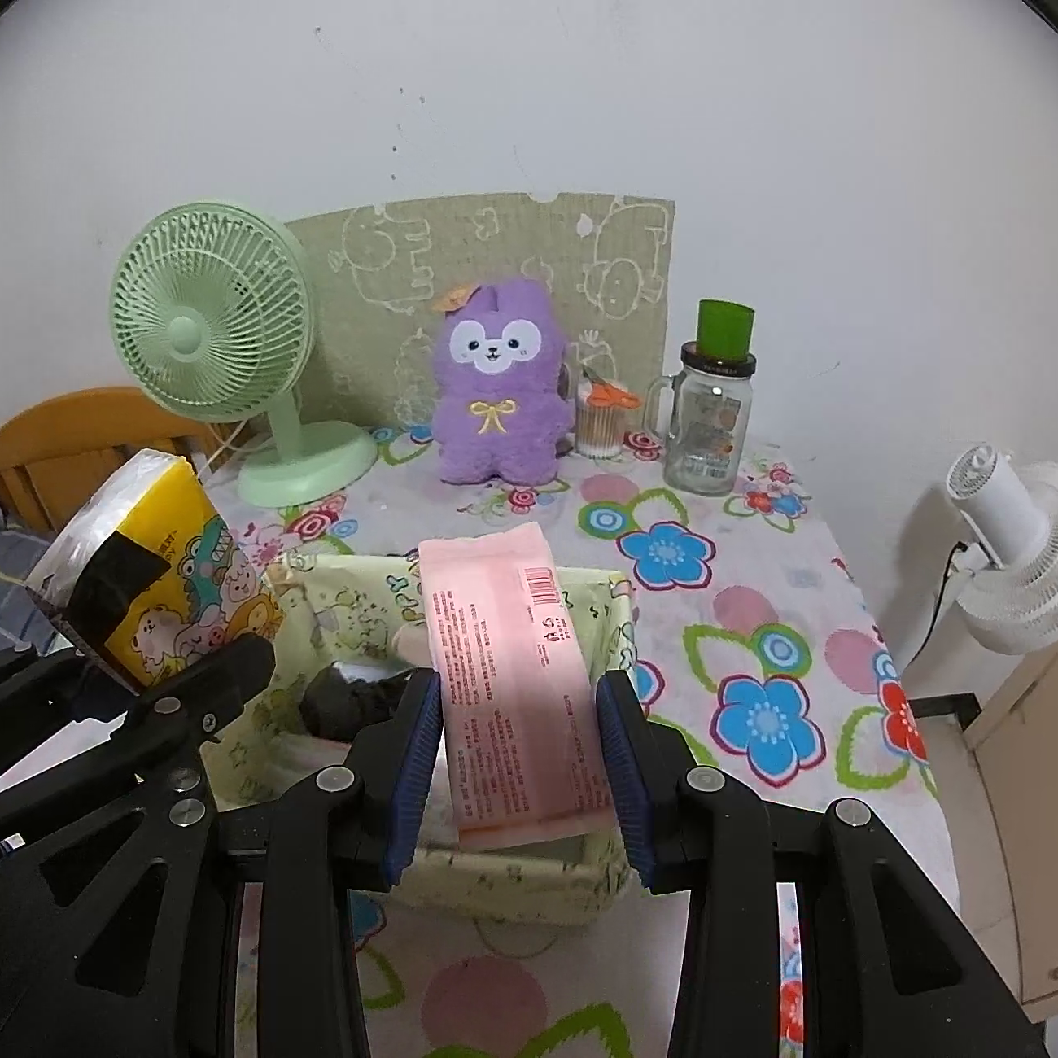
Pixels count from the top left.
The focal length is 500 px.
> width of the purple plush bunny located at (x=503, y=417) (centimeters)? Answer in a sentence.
For the purple plush bunny located at (x=503, y=417), the width is 12 centimeters.
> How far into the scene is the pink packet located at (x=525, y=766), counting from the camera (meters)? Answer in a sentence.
The pink packet located at (x=525, y=766) sits 0.11 meters from the camera.
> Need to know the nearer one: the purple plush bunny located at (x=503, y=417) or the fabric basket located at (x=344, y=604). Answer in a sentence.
When the purple plush bunny located at (x=503, y=417) and the fabric basket located at (x=344, y=604) are compared by distance to the camera, the closer is the fabric basket.
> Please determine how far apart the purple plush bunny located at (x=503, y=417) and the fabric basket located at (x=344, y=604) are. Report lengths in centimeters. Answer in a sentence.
In the real scene, the purple plush bunny located at (x=503, y=417) and the fabric basket located at (x=344, y=604) are separated by 26 centimeters, point to point.
